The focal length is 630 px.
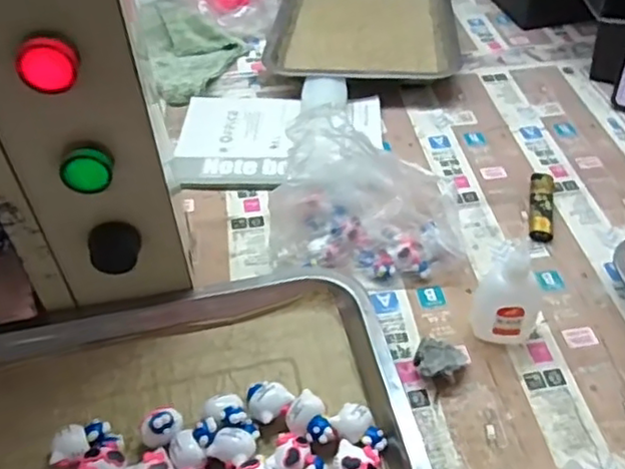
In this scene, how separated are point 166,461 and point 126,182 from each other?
0.543ft

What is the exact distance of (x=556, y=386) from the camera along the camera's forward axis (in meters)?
0.42

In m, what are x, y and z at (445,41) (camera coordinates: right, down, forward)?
(0.151, -0.219, 0.708)

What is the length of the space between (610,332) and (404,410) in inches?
6.91

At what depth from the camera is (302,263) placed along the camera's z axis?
484mm

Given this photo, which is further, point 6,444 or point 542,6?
point 542,6

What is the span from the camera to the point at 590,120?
2.054ft

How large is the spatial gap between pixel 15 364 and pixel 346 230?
24.9cm

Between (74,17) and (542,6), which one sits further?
(542,6)

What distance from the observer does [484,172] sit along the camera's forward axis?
57.7 centimetres

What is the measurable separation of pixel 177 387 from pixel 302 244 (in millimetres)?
139

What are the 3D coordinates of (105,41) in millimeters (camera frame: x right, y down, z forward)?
(-105, -98, 330)

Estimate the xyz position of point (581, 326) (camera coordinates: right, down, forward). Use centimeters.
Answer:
(19.7, 6.7, 45.3)

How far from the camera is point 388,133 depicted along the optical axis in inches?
24.53

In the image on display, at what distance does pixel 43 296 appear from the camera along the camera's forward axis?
1.462 ft

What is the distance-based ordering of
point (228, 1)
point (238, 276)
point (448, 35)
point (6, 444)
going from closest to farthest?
point (6, 444), point (238, 276), point (448, 35), point (228, 1)

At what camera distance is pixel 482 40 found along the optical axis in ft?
2.44

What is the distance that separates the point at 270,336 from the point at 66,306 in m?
0.14

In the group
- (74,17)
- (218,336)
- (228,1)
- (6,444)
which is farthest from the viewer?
(228,1)

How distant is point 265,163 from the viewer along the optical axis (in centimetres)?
58.3

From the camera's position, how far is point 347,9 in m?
0.81

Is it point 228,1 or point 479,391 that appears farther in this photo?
point 228,1

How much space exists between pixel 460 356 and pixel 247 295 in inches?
6.28
